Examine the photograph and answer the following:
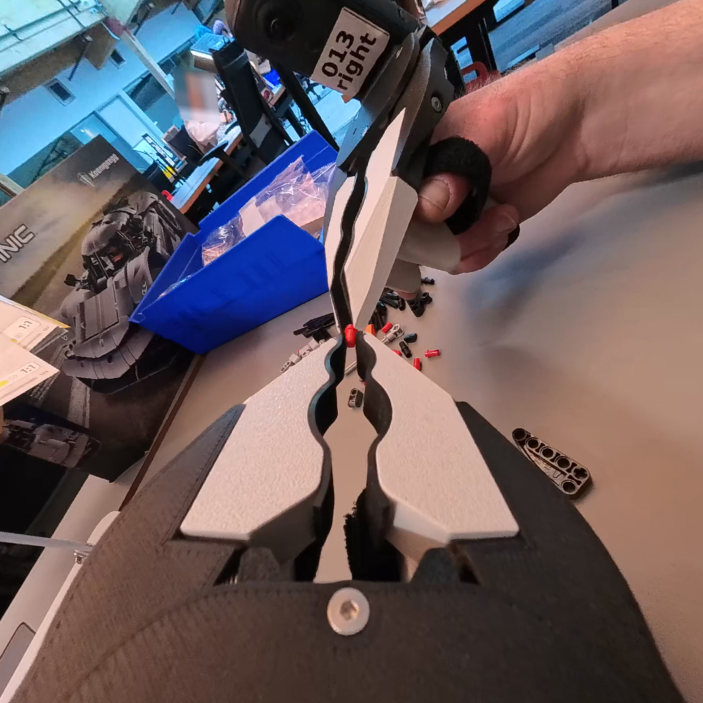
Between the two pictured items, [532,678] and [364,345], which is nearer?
[532,678]

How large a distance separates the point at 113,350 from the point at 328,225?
1.240ft

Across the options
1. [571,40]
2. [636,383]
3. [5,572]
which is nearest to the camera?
[636,383]

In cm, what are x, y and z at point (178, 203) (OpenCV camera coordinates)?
(-110.0, -92.7, 224.3)

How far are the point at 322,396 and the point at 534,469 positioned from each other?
56mm

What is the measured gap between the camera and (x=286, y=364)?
1.153ft

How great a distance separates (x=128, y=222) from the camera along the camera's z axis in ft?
1.663

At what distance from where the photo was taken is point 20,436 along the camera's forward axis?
0.366m

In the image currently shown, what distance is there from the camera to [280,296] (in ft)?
1.351

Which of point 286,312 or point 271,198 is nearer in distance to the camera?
point 286,312

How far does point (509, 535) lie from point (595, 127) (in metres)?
0.232

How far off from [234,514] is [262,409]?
0.104ft

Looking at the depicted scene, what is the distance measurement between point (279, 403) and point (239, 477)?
26mm

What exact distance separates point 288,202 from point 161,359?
283 millimetres

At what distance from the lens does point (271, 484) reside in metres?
0.070

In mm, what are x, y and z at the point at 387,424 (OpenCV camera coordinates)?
(9, 19, 88)

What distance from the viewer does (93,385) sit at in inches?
15.96

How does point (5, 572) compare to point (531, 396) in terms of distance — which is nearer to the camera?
point (531, 396)

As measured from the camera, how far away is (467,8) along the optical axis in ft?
3.765

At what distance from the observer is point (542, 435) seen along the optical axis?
179 mm

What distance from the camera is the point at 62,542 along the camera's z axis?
30.4 cm

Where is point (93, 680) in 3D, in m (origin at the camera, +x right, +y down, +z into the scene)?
(-0.032, 0.041, 0.040)

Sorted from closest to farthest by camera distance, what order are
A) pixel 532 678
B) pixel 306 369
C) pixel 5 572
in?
1. pixel 532 678
2. pixel 306 369
3. pixel 5 572
